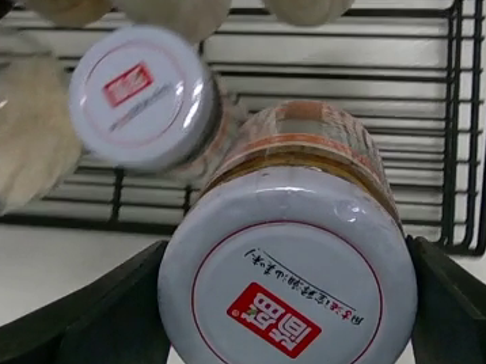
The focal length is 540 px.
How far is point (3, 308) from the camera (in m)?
0.47
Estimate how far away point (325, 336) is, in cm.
12.1
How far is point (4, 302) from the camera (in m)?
0.47
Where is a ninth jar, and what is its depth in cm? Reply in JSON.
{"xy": [288, 313], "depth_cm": 12.0}
